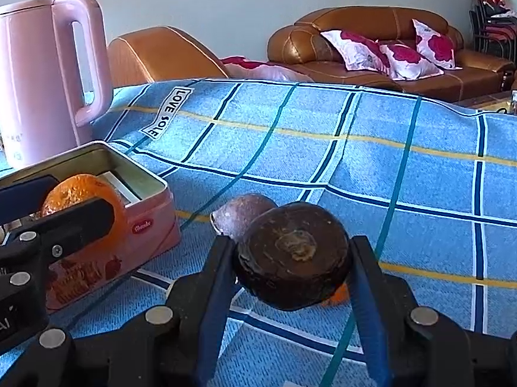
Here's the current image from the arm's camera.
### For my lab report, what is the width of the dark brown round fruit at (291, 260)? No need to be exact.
4 centimeters

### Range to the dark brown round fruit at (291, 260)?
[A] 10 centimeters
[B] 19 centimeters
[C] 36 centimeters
A

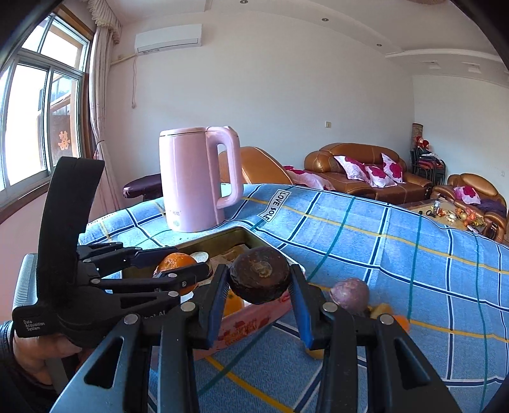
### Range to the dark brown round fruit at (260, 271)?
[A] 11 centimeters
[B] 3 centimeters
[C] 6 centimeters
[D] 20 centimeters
A

